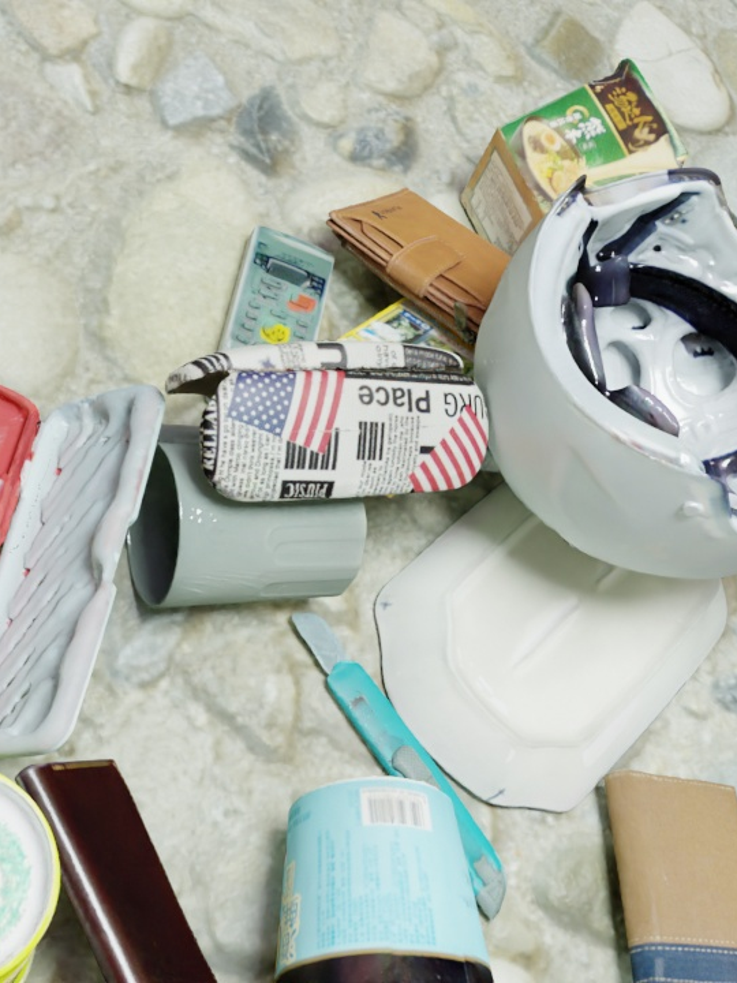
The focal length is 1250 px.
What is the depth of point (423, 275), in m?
0.76
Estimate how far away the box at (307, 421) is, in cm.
62.8
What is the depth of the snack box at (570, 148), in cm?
83.5
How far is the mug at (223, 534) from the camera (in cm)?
66.0
